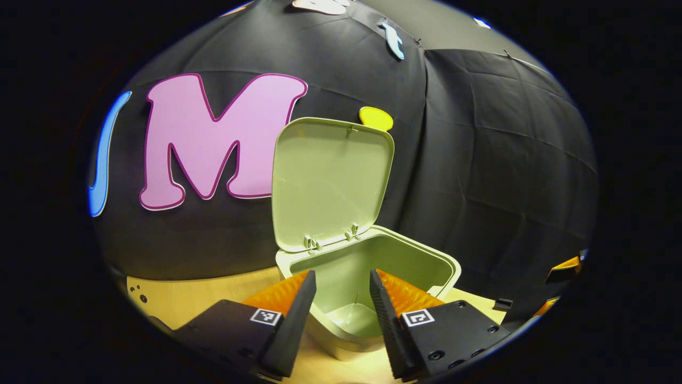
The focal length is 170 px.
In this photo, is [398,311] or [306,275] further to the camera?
[306,275]

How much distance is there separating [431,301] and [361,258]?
10.69 inches

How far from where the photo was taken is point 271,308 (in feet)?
0.235

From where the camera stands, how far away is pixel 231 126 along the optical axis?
242 mm

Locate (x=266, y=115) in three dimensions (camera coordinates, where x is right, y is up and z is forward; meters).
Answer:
(-0.147, 0.181, 0.280)

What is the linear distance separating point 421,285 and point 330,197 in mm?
244

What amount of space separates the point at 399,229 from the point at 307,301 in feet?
2.670

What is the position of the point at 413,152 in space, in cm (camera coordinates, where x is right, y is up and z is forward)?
(33.7, 23.0, 72.4)

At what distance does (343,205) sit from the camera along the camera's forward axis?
0.852 ft

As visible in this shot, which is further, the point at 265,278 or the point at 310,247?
the point at 265,278

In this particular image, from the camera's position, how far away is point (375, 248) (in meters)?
0.325

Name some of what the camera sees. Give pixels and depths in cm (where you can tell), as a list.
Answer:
- lid (330,181): 22.7 cm
- black cloth wall (495,160)
- garbage bin (344,277): 33.2 cm

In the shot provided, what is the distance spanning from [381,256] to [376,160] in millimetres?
212

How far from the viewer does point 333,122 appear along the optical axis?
0.187m

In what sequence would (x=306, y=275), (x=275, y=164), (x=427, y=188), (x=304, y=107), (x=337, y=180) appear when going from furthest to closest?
(x=427, y=188) > (x=304, y=107) > (x=337, y=180) > (x=275, y=164) > (x=306, y=275)

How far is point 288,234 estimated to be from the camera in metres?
0.218

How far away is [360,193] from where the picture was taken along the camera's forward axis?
27.3cm

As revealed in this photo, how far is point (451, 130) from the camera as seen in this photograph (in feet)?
2.055
